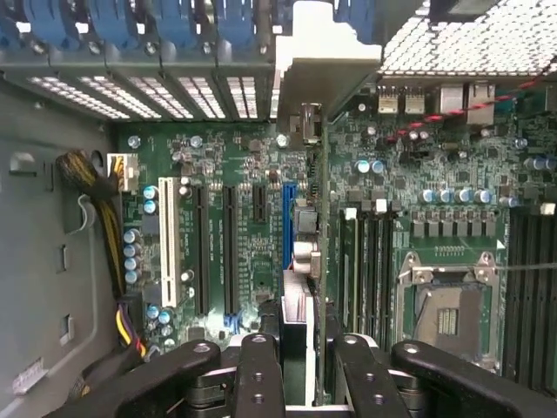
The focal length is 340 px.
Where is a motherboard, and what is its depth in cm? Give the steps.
Position in the image: (221, 215)
Endpoints: (124, 241), (508, 237)
Size in pixels = √((508 − 124)² + (241 − 237)²) = 384 px
True size ≈ 27.0 cm
Depth = focal length × true size / size in pixels = 340 × 27.0 / 384 = 23.9 cm
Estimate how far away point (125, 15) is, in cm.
10.9
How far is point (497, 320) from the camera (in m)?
0.250
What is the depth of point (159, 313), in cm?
23.5
